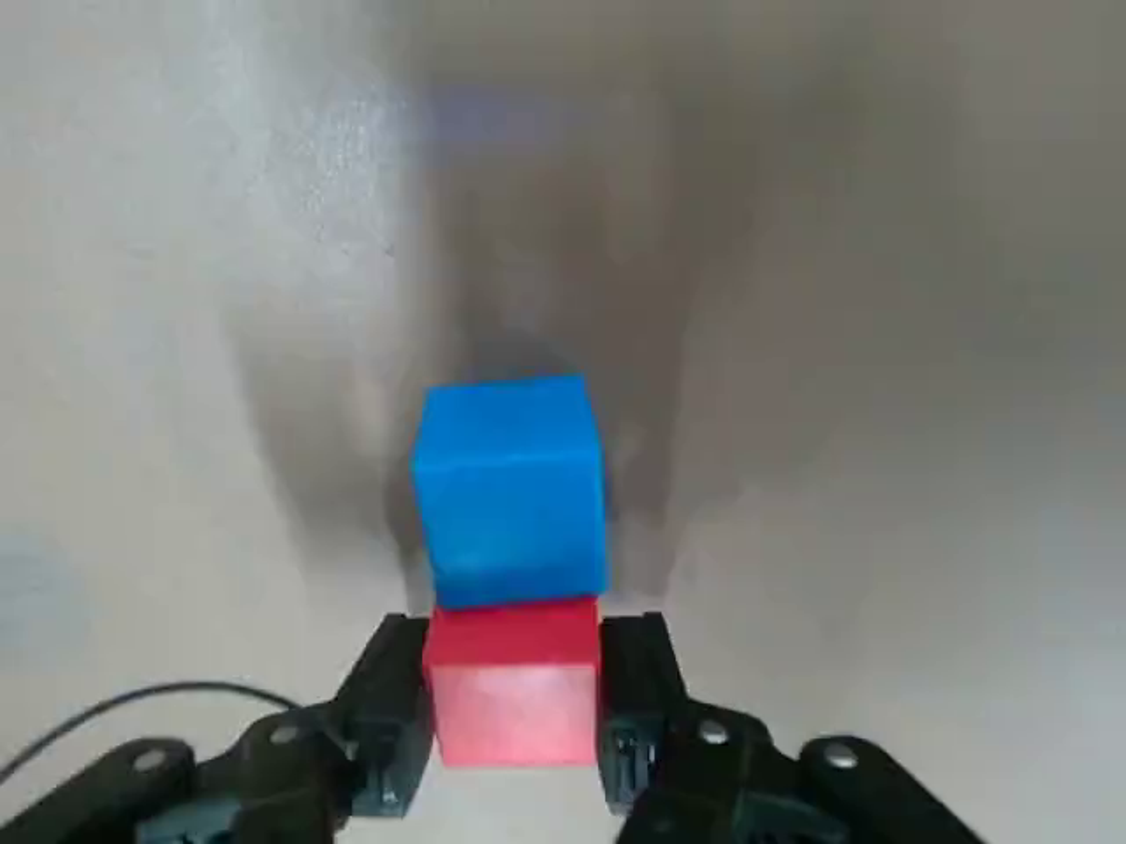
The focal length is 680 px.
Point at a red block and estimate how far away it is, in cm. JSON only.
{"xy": [511, 669], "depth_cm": 11.9}
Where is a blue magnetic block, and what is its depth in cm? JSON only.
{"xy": [505, 465], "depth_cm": 12.1}
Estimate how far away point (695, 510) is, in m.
0.174
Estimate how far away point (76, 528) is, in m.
0.163
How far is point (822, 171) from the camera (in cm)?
13.8
